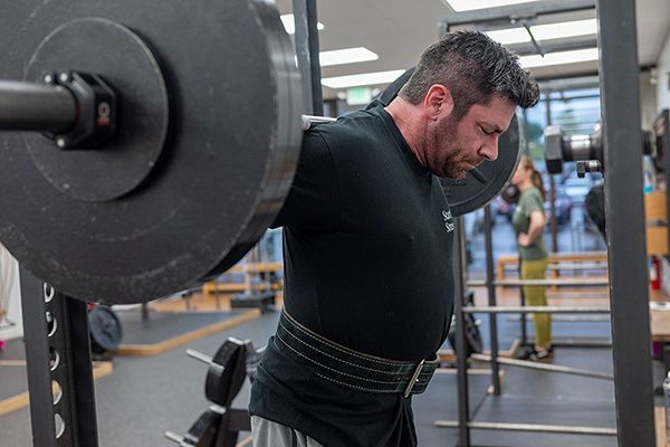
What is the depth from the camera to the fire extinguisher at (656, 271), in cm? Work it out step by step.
Edges: (655, 256), (655, 290)
True span across the view ≈ 28.2 cm
Apparent span = 290 - 256 = 34 px
Focal length ≈ 760 px
Depth = focal length * true span / apparent span = 760 * 28.2 / 34 = 630.4 cm
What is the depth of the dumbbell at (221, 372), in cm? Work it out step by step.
Edges: (226, 339), (226, 407)
True span across the view ≈ 25.7 cm
Apparent span = 407 - 339 = 68 px
Depth = focal length * true span / apparent span = 760 * 25.7 / 68 = 287.2 cm
